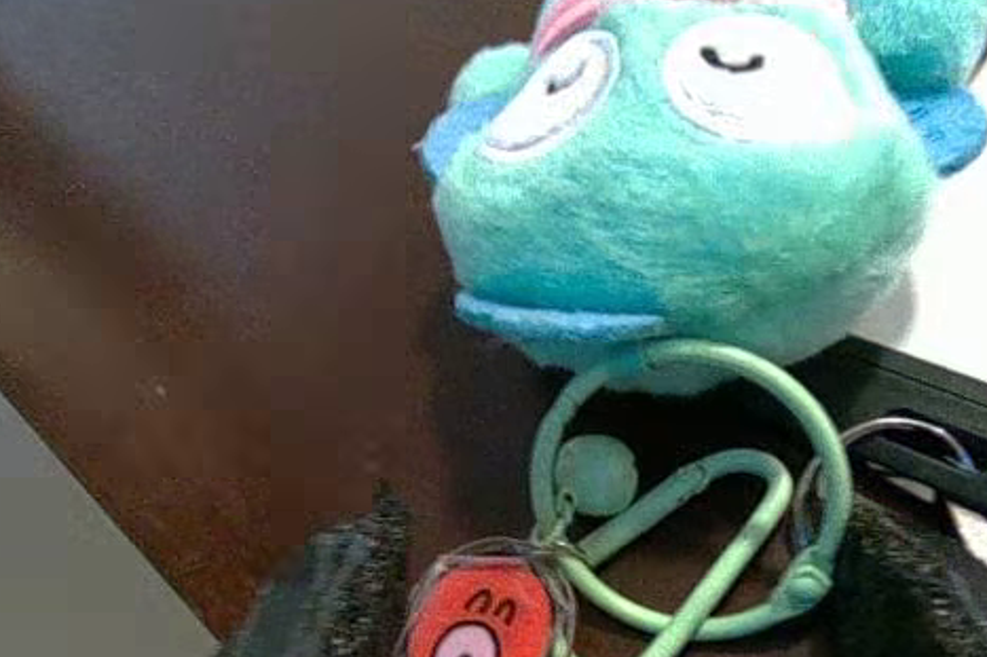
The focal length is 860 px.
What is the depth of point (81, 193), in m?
0.190
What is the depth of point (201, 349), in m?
0.159
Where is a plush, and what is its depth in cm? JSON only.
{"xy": [725, 121], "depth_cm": 9.5}
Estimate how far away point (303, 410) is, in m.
0.147
